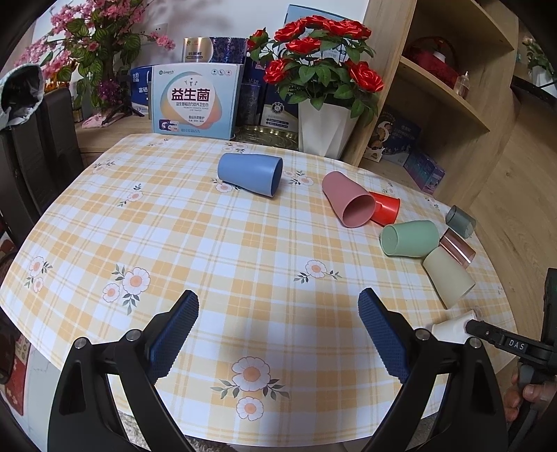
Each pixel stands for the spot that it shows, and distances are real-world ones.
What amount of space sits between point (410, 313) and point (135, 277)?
1.299ft

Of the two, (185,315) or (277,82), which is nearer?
(185,315)

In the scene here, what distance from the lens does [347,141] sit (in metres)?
0.548

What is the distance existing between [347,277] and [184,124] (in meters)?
0.618

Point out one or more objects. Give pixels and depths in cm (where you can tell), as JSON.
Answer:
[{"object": "wooden shelf", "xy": [435, 87]}, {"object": "checked tablecloth", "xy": [209, 243], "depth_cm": 29.0}]

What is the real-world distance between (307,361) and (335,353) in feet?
0.119

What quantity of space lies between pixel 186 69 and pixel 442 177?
3.108 feet

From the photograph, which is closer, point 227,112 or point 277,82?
point 277,82

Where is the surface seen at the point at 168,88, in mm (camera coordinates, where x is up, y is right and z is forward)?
(423, -323, 470)

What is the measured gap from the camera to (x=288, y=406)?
164 millimetres

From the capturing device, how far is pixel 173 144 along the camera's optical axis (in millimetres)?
481

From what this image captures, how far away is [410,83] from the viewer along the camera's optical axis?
0.566 m

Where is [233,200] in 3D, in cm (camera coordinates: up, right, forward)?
(5.2, -7.6, 36.3)

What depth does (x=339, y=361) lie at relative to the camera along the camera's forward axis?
208 millimetres

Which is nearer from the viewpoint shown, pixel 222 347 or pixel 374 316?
pixel 374 316

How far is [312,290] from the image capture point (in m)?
0.271

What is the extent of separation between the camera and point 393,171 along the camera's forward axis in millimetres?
734

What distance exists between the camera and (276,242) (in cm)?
31.7
